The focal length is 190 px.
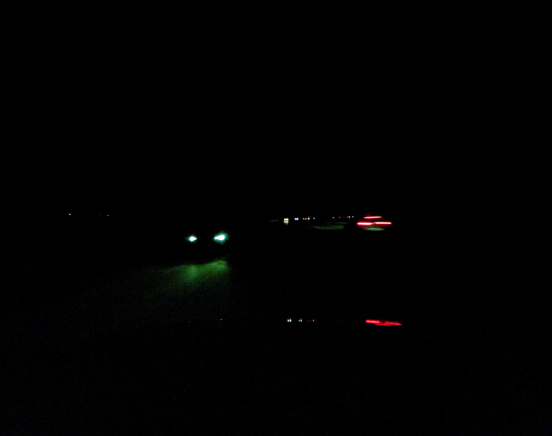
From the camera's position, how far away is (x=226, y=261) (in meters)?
7.58

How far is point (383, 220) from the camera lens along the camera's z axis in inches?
474

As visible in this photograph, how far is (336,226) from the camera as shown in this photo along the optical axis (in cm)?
2554

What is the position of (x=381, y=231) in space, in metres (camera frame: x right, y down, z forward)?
(6.36, 0.68, 11.85)

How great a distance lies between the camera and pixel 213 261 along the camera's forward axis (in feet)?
25.8

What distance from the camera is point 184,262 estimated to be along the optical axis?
7.74 m

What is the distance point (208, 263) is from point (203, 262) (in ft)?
1.28

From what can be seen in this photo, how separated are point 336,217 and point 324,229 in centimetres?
1405

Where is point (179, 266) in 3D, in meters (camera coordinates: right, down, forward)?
(-3.64, 1.71, 7.22)

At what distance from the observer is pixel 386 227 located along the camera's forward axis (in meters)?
11.9

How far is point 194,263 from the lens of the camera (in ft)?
25.1

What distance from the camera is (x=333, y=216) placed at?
33633mm

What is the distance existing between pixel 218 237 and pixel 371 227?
30.6 feet

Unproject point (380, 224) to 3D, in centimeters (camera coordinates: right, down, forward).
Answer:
(636, 27, 1190)

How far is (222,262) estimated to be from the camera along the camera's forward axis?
24.4 ft
